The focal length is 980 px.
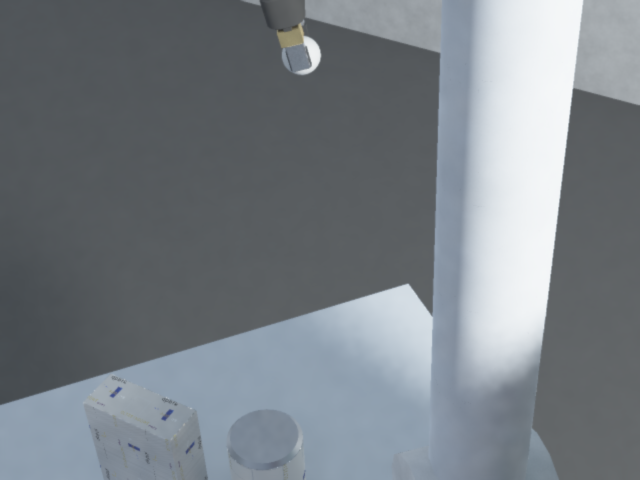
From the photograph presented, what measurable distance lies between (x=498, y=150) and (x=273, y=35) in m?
3.183

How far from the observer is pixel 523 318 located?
63.3cm

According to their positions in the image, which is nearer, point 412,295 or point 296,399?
point 296,399

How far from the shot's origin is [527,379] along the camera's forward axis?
0.672 metres

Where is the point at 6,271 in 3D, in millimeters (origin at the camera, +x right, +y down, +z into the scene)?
(-842, 85, 2630)

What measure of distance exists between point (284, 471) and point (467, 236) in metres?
0.414

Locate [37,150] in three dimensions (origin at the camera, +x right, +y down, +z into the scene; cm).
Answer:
(-89.1, -28.2, 308.8)

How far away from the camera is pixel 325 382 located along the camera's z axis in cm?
114.2

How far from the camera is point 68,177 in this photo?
2.966 m

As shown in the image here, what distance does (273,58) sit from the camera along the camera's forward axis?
350.7 centimetres

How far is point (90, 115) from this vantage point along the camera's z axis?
3243 mm

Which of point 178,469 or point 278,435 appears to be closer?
point 178,469

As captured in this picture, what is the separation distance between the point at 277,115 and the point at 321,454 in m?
2.242

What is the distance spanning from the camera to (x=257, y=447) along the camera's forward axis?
3.054ft

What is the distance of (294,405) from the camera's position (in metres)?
1.116

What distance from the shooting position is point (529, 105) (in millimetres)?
537

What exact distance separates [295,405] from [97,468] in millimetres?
228

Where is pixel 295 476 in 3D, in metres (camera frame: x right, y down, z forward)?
(-0.024, 0.228, 0.944)

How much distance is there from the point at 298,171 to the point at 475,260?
236.1 cm

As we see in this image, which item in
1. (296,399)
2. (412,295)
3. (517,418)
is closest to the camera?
(517,418)

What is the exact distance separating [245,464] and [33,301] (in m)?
1.747

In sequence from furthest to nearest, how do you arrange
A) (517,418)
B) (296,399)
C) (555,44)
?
1. (296,399)
2. (517,418)
3. (555,44)
